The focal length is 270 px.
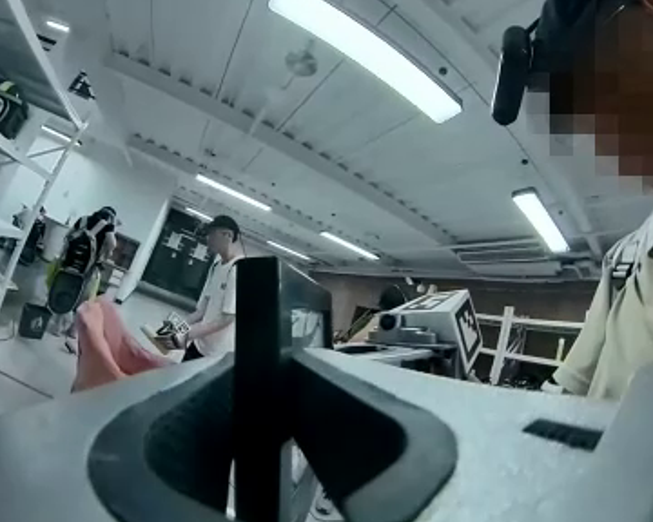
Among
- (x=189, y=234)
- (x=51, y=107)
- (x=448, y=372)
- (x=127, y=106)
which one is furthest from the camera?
(x=189, y=234)

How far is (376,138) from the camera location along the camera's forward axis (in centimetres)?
244.0

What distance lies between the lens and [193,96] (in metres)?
2.18

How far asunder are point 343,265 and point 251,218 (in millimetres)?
1833

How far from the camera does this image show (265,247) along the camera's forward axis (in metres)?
4.61

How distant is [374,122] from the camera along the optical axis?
2.24 meters

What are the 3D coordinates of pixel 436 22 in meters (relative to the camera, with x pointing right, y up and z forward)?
(0.706, 1.300, 1.221)

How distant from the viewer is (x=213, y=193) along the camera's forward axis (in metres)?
4.09

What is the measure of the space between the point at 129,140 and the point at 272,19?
332.6cm

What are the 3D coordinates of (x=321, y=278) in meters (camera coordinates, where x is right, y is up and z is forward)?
(-0.082, -0.332, 5.336)

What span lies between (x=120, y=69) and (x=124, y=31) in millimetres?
415

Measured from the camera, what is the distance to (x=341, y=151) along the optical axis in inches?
109.76

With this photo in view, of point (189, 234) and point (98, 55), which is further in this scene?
point (189, 234)

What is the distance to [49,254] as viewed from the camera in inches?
124.90

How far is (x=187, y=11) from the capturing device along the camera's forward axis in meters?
1.33

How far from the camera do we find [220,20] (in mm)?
1419

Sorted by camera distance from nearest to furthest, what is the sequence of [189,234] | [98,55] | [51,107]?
[51,107], [98,55], [189,234]

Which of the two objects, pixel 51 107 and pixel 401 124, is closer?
pixel 51 107

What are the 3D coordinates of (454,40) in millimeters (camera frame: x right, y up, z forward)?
(831, 1243, 1305)

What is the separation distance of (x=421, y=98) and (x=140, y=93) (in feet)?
9.93

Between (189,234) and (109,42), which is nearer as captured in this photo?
(109,42)

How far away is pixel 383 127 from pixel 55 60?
112.04 inches

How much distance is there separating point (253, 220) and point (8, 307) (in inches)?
144.02
